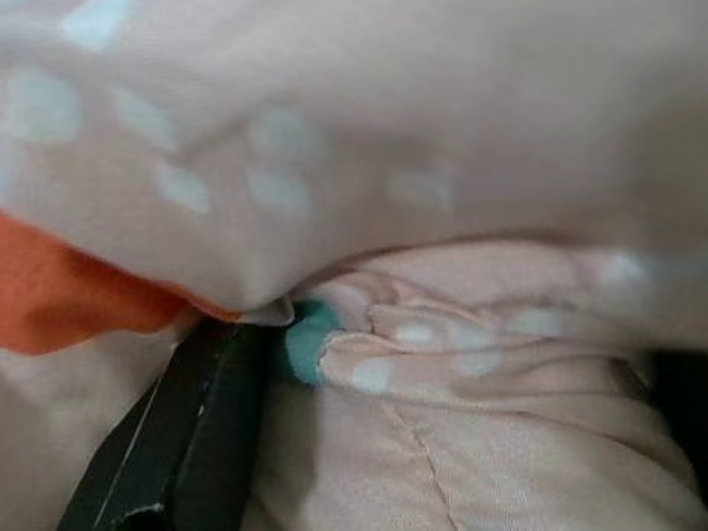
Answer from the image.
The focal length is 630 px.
[request] Please tell me the depth of the point at <129, 171> as seen from the camera.
[reply] 6.6 centimetres.
[request] Is the point at <118, 507> in excess of 10 centimetres from the lens?
[reply] No.
[request] How far away from the viewer does the point at <253, 166> sit?
[reply] 7.1 centimetres.
[request] Report the depth value at the point at <124, 246>.
[reply] 7.5 centimetres.
